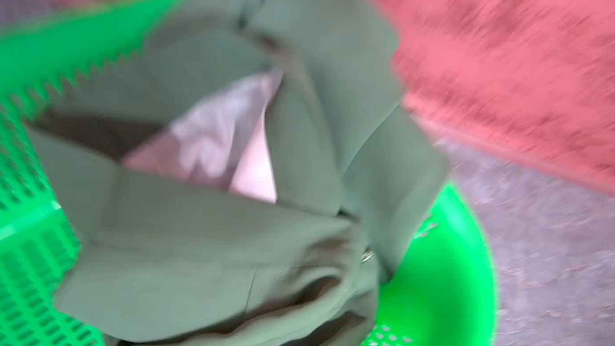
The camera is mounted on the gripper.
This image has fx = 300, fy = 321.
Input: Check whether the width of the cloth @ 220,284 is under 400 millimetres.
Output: Yes.
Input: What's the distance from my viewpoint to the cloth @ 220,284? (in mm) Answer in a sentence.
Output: I'd say 170 millimetres.
